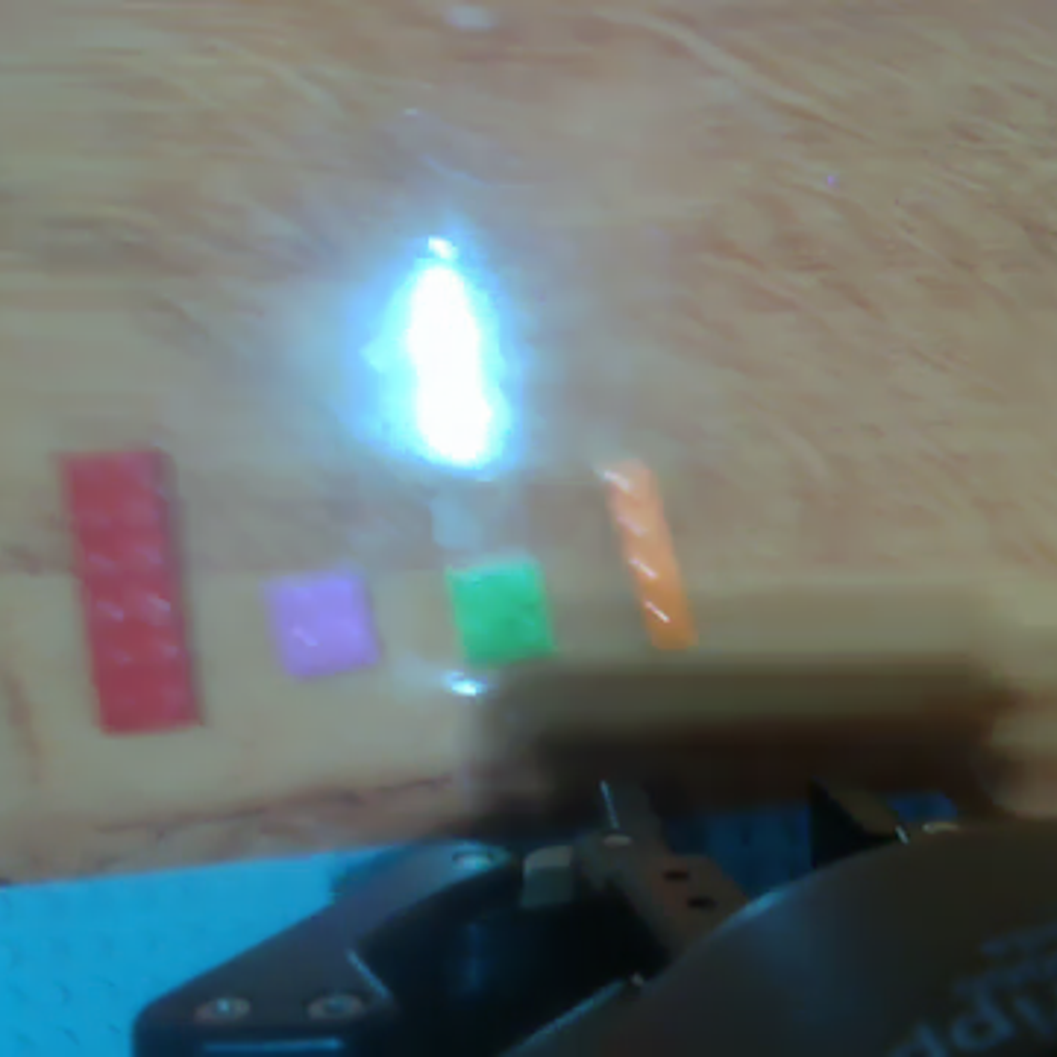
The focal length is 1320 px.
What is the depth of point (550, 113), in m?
0.240
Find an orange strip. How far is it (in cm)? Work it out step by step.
Pixel: (632, 494)
Edges: (624, 463), (675, 650)
Span in pixels = √((675 − 624)² + (650 − 463)²) = 194 px
True span ≈ 3.5 cm
Distance = focal length × true span ÷ span in pixels = 1320 × 3.5 ÷ 194 = 23.8 cm
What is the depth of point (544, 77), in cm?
24.0
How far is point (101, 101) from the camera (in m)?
0.237
